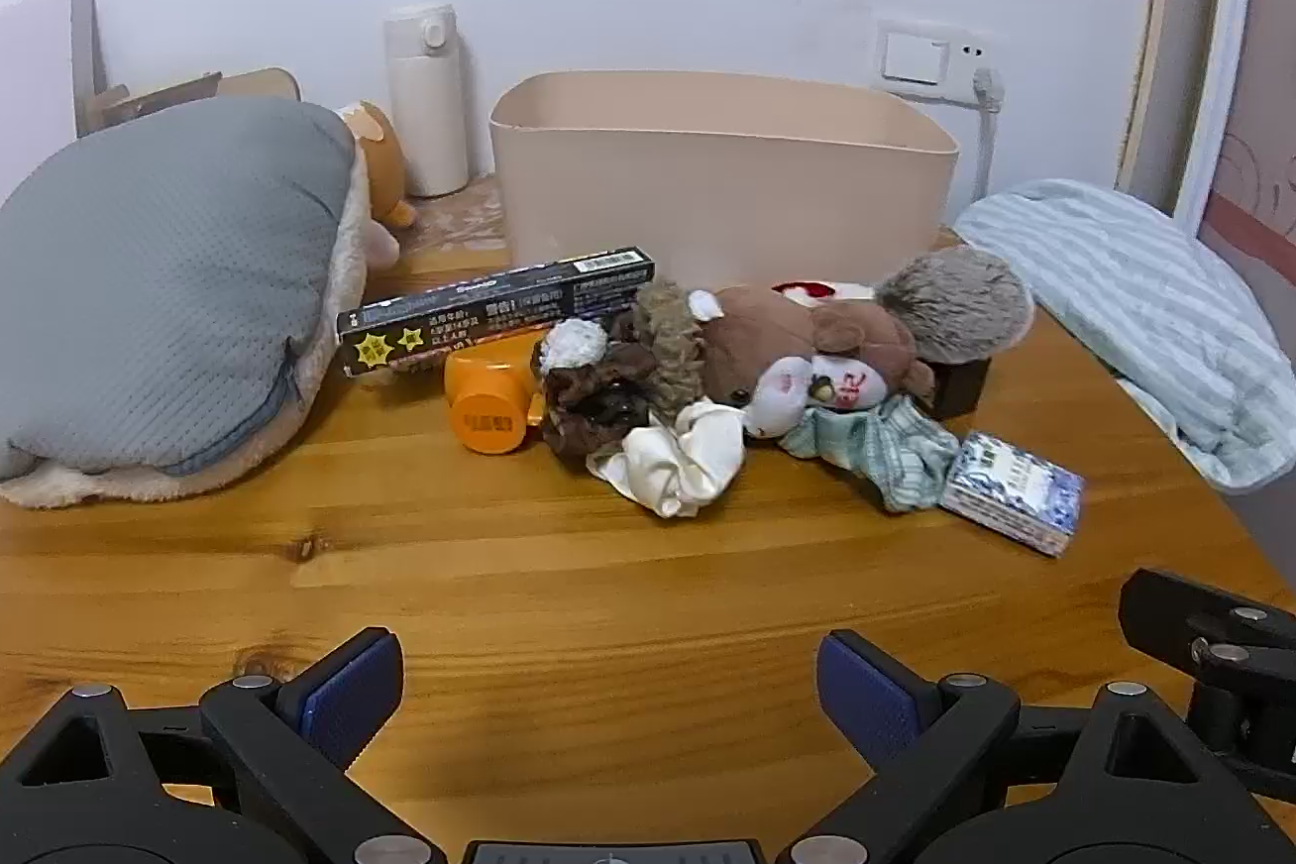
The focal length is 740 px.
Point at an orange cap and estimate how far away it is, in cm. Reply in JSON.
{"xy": [490, 404], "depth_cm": 32.7}
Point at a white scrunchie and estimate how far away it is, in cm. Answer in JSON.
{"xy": [684, 459], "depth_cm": 28.7}
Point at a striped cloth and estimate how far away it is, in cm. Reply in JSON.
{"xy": [892, 444], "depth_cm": 30.5}
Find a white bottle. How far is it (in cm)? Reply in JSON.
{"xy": [426, 102], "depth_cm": 57.5}
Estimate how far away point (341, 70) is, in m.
0.58
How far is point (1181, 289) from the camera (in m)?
0.47
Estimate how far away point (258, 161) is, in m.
0.34
